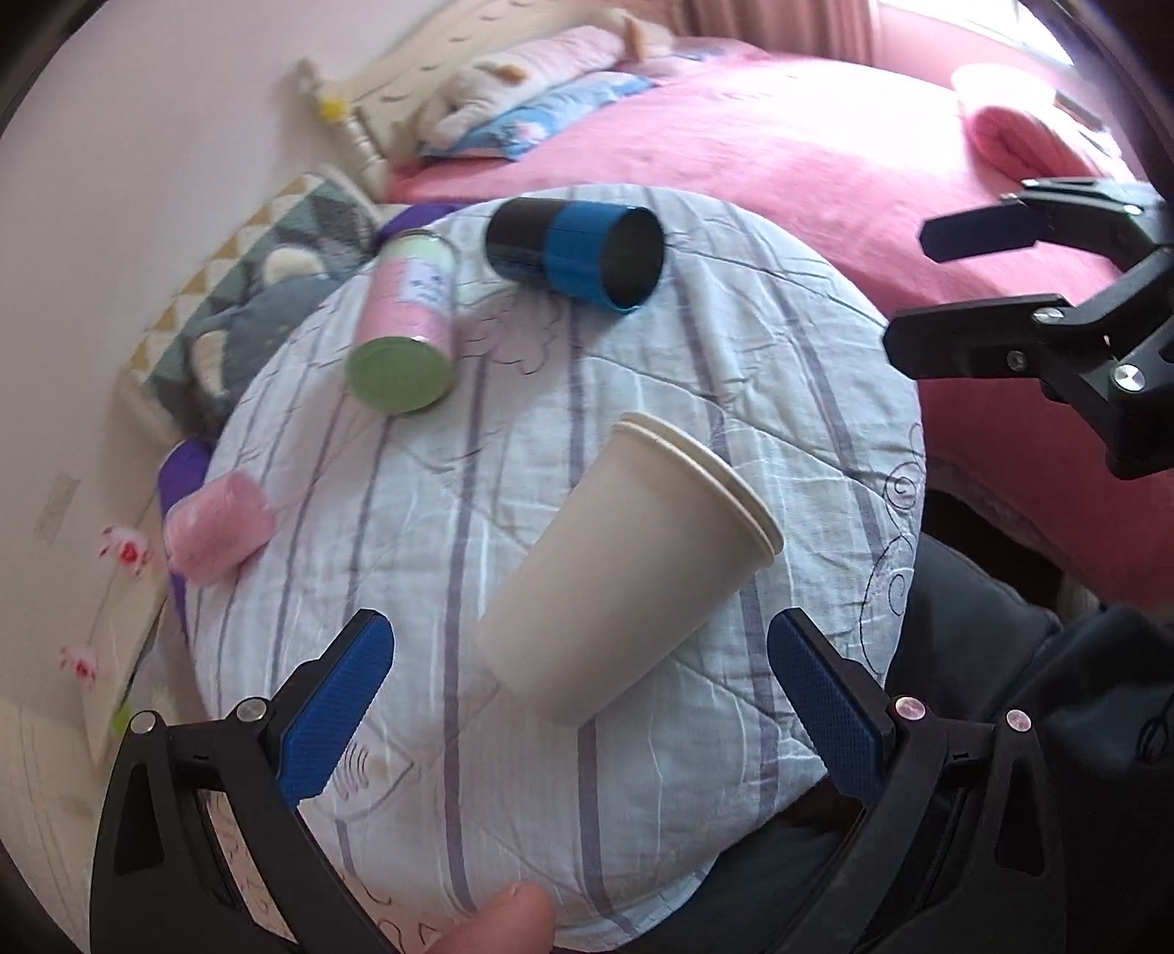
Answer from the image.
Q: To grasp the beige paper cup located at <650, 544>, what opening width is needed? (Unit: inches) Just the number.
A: 2
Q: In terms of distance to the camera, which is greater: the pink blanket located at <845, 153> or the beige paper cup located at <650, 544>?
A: pink blanket
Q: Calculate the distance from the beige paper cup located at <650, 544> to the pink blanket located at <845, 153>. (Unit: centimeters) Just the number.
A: 90
